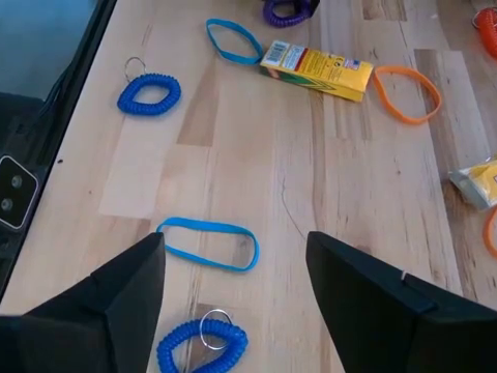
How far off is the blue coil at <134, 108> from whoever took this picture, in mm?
299 millimeters

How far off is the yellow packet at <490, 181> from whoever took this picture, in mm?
236 millimeters

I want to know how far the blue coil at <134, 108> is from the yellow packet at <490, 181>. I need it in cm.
28.2 centimeters

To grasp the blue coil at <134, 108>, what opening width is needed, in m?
0.054 meters

